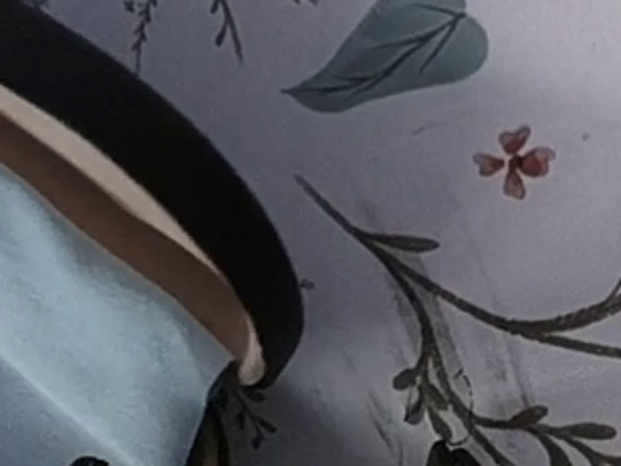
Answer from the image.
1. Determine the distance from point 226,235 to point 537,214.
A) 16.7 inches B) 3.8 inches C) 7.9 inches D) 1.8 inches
D) 1.8 inches
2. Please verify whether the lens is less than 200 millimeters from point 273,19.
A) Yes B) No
A) Yes
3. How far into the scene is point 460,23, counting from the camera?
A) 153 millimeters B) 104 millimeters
B) 104 millimeters
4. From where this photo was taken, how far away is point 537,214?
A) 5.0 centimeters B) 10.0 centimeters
B) 10.0 centimeters
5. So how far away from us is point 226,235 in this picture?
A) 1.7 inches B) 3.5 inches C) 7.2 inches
B) 3.5 inches
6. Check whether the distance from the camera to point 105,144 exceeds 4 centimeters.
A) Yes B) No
A) Yes
